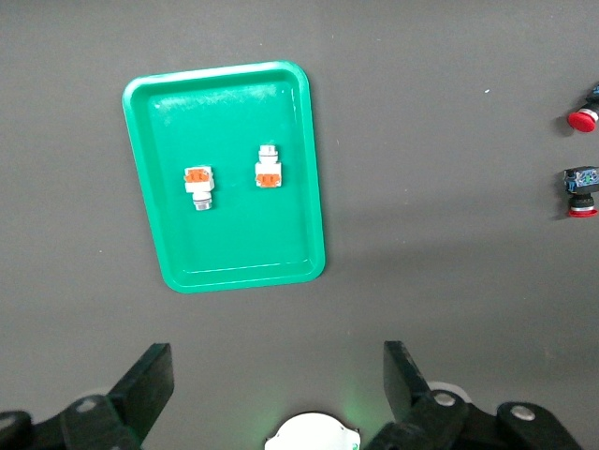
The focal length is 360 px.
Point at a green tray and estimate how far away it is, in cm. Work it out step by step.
Location: (211, 117)
Edge pixels: (213, 69), (237, 288)
Span in pixels = √((237 − 213)² + (288 − 69)²) = 220 px
Real span ≈ 33.1 cm
Distance = focal length × real span ÷ span in pixels = 360 × 33.1 ÷ 220 = 54.2 cm
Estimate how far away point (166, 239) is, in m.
0.57
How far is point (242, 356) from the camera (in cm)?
66.3
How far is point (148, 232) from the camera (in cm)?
59.3
